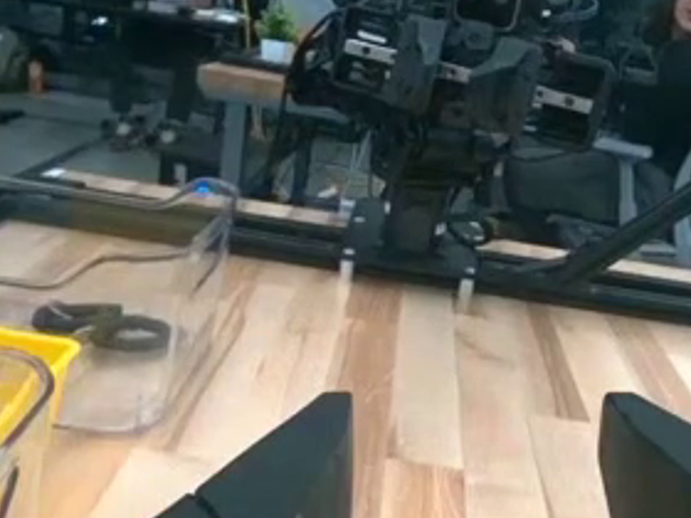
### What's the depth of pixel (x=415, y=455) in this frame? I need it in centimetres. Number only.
45.5

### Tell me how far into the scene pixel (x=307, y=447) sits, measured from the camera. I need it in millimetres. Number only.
86

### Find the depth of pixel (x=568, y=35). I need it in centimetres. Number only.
53.6

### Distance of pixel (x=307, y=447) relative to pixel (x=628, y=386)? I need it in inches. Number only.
21.3

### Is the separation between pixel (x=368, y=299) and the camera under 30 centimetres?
no

